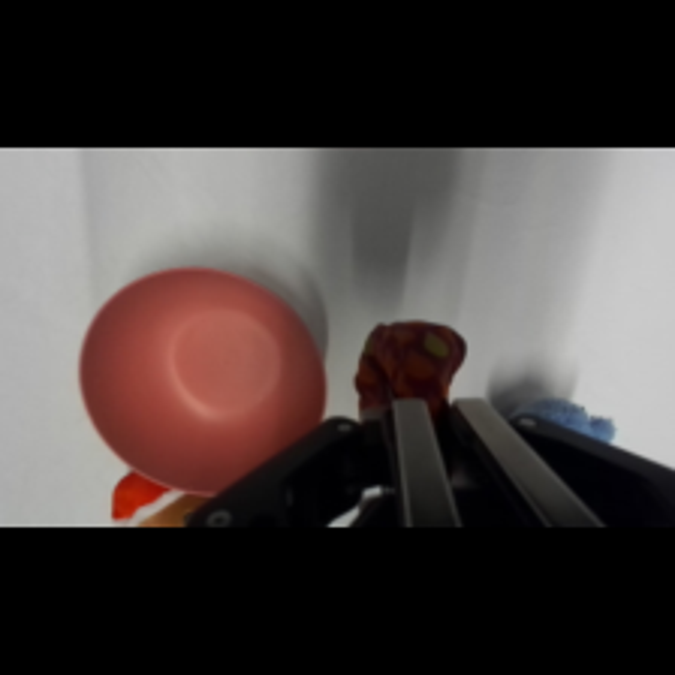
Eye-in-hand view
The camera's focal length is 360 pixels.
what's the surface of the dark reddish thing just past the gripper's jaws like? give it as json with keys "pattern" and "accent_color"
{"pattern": "blotchy patches", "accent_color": "yellow-green"}

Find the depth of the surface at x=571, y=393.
approx. 32.4cm

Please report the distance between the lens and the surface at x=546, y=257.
approx. 29.4cm

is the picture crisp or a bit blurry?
a bit blurry

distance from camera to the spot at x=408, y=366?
approx. 13.3cm

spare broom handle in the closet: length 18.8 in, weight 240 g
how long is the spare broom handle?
18.8 in

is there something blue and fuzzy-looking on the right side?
yes, there is

